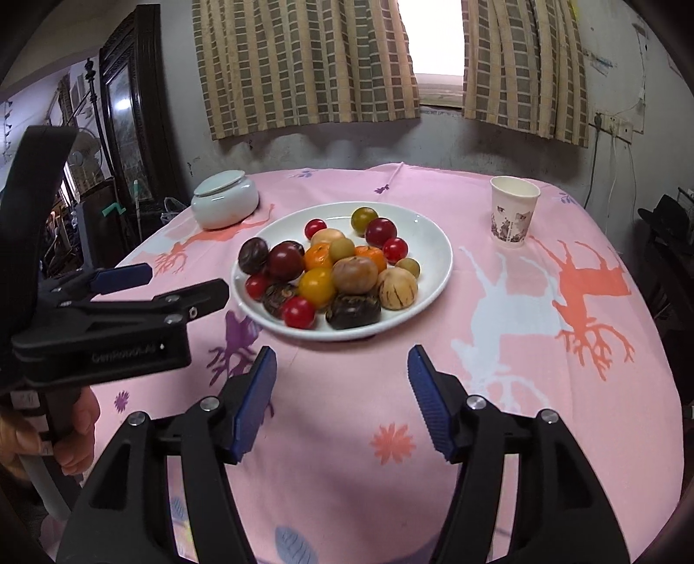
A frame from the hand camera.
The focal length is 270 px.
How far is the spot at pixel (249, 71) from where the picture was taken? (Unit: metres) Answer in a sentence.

Measured from the camera, the spot at pixel (249, 71) is 0.776 metres away.

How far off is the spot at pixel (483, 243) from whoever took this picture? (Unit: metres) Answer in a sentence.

The distance from the camera to the spot at pixel (483, 243) is 0.323 metres.

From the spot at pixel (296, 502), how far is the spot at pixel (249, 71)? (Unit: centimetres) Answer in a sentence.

In the real scene, the spot at pixel (296, 502) and the spot at pixel (249, 71) are separated by 124.6 centimetres, point to point.

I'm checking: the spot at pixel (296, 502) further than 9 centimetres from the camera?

yes

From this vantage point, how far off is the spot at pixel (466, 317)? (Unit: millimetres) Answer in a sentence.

The range from the camera to the spot at pixel (466, 317) is 241 millimetres.

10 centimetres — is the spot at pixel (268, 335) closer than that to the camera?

no

